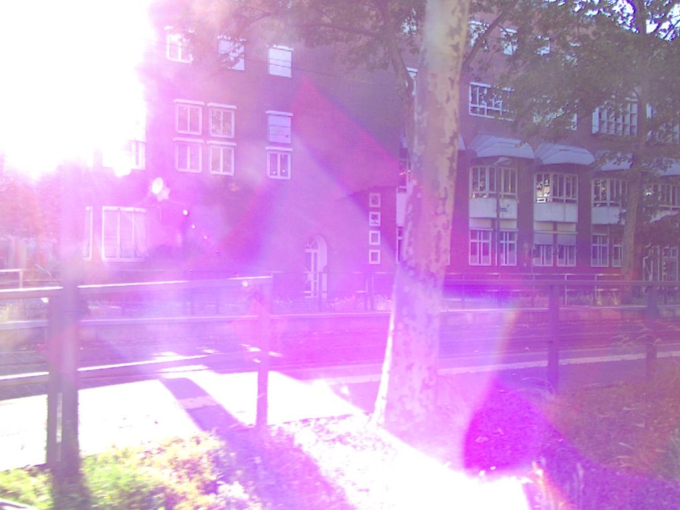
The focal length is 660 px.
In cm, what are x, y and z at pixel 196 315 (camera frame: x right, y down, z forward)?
(-297, 121, 1337)

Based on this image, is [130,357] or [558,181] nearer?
[130,357]

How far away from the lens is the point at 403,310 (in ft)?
16.0

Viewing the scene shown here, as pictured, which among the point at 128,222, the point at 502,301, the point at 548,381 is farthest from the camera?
the point at 128,222

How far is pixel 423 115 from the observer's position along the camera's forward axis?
203 inches

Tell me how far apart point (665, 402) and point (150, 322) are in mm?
9155

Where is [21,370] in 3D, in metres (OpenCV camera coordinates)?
(-4.06, 1.43, 7.90)

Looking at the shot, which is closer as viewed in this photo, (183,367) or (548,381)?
(548,381)

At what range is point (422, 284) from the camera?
16.3 feet

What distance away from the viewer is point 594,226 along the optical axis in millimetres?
48047

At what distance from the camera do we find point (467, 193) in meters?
41.4

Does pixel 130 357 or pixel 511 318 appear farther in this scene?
pixel 511 318

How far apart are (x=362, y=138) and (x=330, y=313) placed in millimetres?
21545

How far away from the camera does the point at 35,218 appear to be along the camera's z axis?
4397 centimetres

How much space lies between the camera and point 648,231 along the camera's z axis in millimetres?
44224

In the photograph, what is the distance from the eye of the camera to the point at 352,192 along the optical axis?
36.6m

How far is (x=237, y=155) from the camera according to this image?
3245 cm

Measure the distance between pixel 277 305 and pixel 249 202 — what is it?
1647 centimetres

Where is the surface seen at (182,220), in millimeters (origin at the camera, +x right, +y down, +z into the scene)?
(-7526, -1587, 30703)

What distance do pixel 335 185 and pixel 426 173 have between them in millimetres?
30612

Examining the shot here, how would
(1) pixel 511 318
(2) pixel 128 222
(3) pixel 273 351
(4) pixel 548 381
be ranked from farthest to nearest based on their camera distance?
(2) pixel 128 222 → (1) pixel 511 318 → (3) pixel 273 351 → (4) pixel 548 381

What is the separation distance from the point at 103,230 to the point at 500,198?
24.3 m

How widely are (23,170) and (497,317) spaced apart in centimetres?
3885
